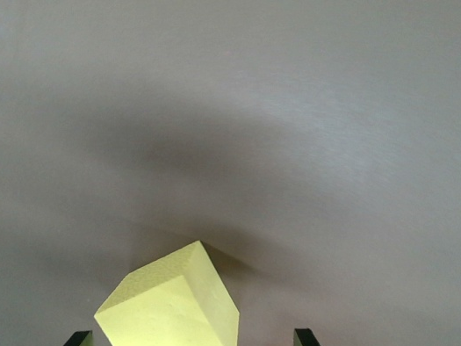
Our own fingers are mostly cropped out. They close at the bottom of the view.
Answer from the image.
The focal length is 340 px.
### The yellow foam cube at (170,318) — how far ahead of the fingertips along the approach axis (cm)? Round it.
2 cm

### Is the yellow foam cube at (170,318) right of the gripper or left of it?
Left

